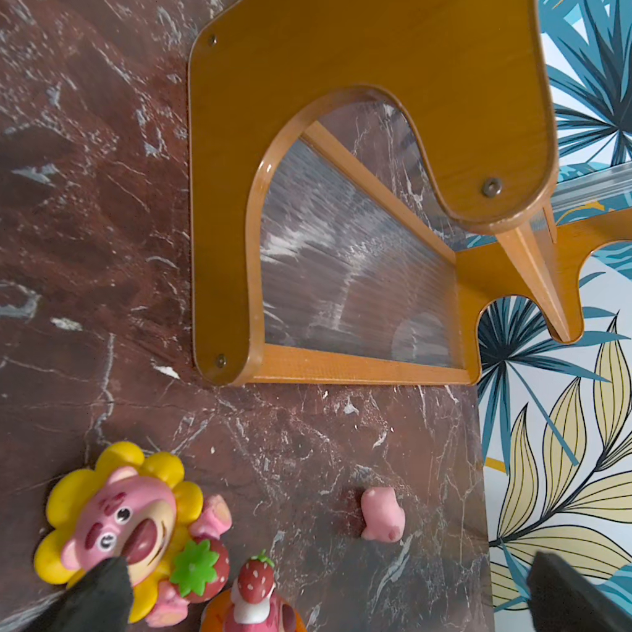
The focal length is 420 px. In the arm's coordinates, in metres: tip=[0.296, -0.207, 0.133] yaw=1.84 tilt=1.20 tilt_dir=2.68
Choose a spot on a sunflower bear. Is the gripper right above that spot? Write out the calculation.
Sunflower bear: at (120, 525)
Spot straight below the gripper: (64, 537)
Error right in the picture ≈ 0.012 m
Error up in the picture ≈ 0.004 m
Picture right, in the arm's axes = (cos(yaw), sin(yaw)) = (cos(1.84), sin(1.84)) = (-0.266, 0.964)
Picture up, in the arm's axes = (-sin(yaw), cos(yaw)) = (-0.964, -0.266)
Move = error right × picture right + error up × picture up = 0.012 × (-0.266, 0.964) + 0.004 × (-0.964, -0.266) = (-0.007, 0.011) m
New position = tip + move = (0.296, -0.207) + (-0.007, 0.011) = (0.289, -0.196) m
Length of the move = √((-0.007)² + 0.011²) = 0.013 m
Lined up (within 0.02 m)? 0.013 < 0.02, so yes
